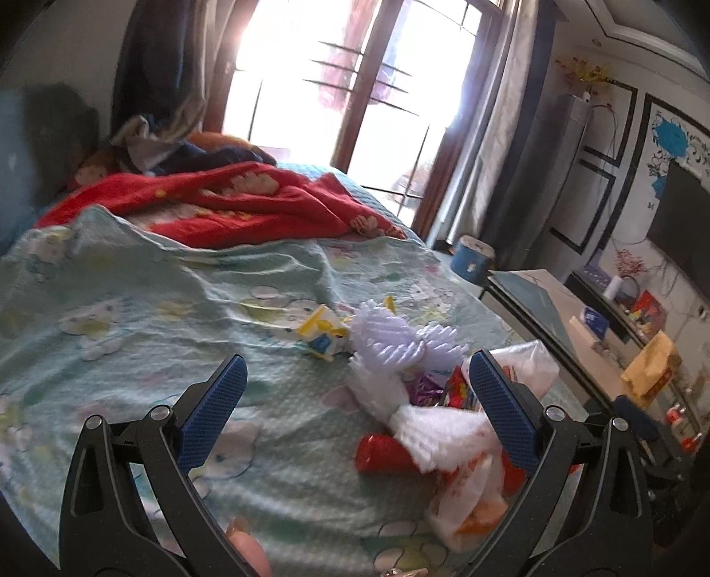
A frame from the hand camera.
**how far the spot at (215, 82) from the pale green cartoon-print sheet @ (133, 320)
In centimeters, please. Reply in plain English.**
The distance is about 139.9 cm.

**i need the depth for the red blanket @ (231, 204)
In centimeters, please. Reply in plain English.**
It's roughly 41.7 cm from the lens.

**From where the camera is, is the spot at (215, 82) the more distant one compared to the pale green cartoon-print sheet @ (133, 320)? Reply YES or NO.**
YES

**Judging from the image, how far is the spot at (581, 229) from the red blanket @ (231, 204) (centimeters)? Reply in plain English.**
Straight line: 263.8 cm.

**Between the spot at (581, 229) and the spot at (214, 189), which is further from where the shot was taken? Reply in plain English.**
The spot at (581, 229) is the farther one.

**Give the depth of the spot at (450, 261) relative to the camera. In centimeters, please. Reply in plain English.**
The camera is 207.8 cm from the spot at (450, 261).

